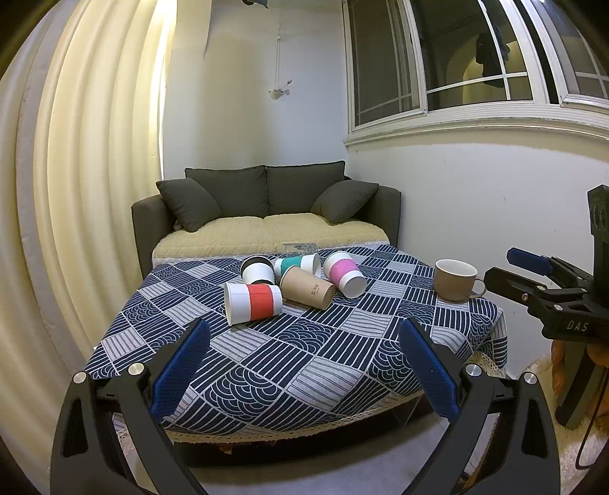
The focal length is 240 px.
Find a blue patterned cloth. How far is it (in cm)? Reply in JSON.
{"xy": [290, 372], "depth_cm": 28.0}
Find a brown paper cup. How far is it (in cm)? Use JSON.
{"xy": [299, 286], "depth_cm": 42.4}
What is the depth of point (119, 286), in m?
0.935
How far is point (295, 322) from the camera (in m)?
0.393
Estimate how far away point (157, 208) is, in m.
0.945
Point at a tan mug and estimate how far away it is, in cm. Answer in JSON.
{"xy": [455, 277], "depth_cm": 39.8}
